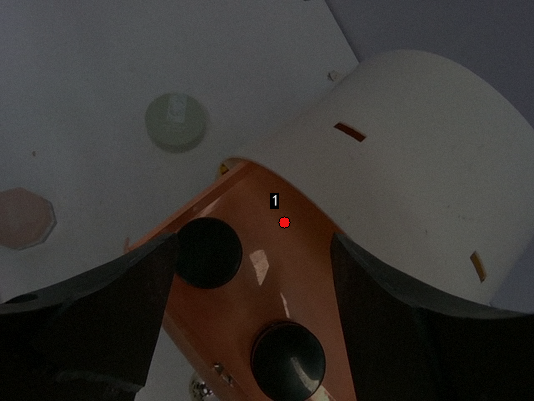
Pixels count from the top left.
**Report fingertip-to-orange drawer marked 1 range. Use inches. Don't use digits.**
Four inches.

